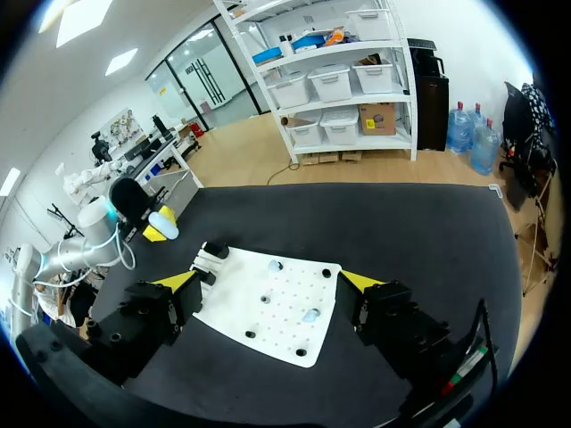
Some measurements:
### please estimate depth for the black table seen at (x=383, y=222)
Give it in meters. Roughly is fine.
0.28

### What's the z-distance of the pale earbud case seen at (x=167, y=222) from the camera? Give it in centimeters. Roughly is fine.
26

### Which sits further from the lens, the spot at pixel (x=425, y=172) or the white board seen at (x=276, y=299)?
spot at pixel (x=425, y=172)

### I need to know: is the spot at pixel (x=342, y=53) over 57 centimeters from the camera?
yes

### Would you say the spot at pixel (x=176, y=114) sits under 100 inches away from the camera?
no

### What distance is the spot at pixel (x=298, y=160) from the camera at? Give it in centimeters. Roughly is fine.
185

